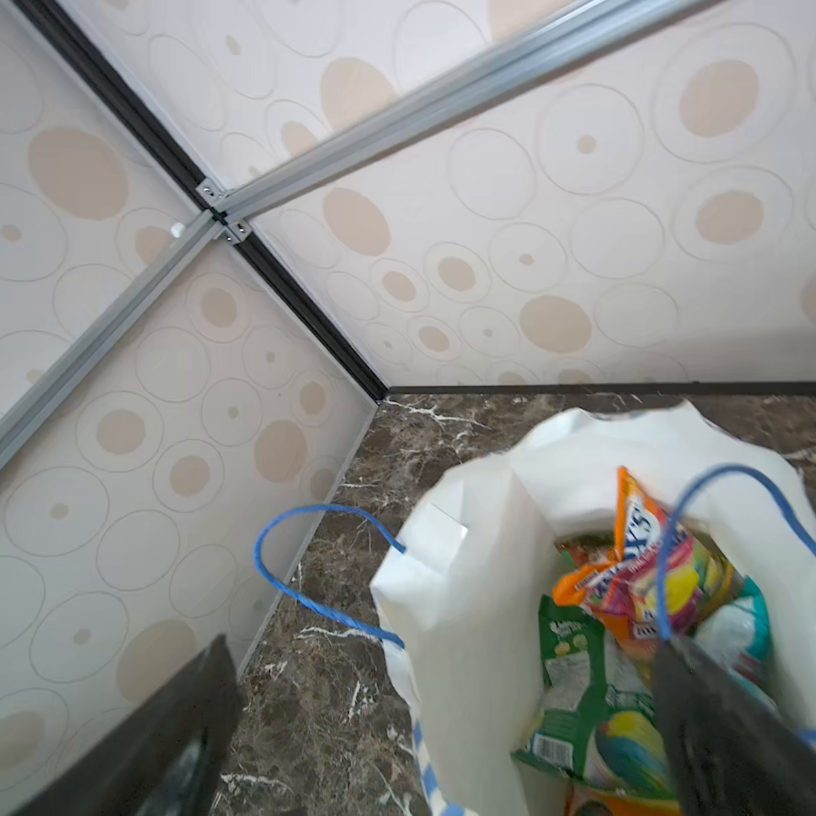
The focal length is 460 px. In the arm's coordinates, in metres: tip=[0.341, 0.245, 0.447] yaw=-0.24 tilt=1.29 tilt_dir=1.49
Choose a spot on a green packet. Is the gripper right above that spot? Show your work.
Green packet: pixel (596, 740)
Going straight down, the gripper lands: below the picture
Error right in the picture ≈ -0.059 m
Error up in the picture ≈ 0.055 m
Picture right, in the arm's axes = (cos(yaw), sin(yaw)) = (cos(-0.24), sin(-0.24)) = (0.971, -0.238)
Picture up, in the arm's axes = (-sin(yaw), cos(yaw)) = (0.238, 0.971)
Move = error right × picture right + error up × picture up = -0.059 × (0.971, -0.238) + 0.055 × (0.238, 0.971) = (-0.044, 0.067) m
Target = tip + move = (0.341, 0.245) + (-0.044, 0.067) = (0.297, 0.312) m
Length of the move = √((-0.044)² + 0.067²) = 0.080 m
Lined up (within 0.02 m)? 0.080 ≥ 0.02, so no
